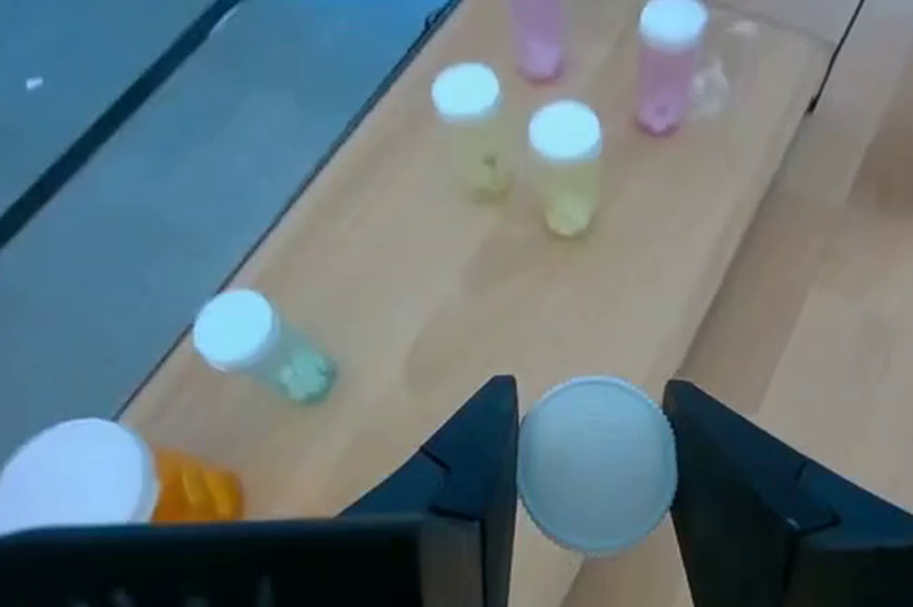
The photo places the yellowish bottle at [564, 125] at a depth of twenty-three centimetres.
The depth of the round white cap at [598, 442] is nine centimetres.
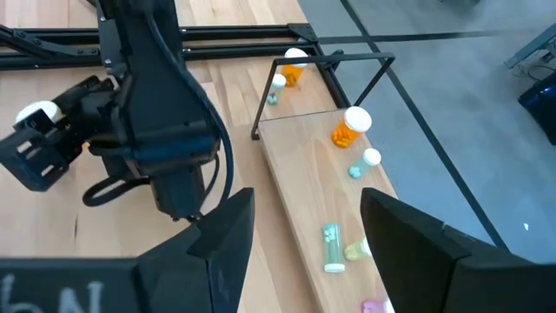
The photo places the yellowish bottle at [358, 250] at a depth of forty centimetres.
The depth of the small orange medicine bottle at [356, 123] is forty-four centimetres.
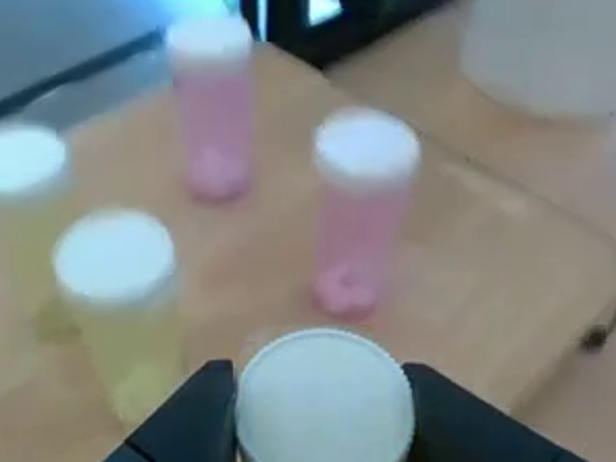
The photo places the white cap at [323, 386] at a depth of ten centimetres.
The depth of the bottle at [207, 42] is twenty centimetres.
